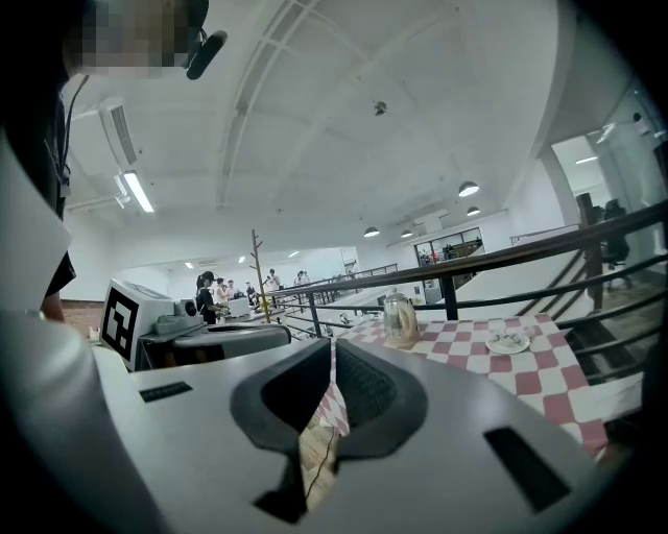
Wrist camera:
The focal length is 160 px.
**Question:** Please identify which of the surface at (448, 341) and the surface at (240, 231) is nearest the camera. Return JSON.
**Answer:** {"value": "surface at (448, 341)"}

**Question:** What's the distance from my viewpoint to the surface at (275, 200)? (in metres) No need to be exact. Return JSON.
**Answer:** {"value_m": 4.0}

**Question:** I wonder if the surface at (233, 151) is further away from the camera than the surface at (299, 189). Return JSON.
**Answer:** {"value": false}

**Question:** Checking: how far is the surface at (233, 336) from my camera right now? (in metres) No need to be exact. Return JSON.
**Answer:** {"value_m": 0.1}

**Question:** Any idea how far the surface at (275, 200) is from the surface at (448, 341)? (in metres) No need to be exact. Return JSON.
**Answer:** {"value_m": 4.6}

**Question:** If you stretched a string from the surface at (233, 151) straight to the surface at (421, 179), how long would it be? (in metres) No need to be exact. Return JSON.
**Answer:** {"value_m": 4.7}

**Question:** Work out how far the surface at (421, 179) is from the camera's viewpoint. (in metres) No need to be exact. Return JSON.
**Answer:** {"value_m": 4.0}

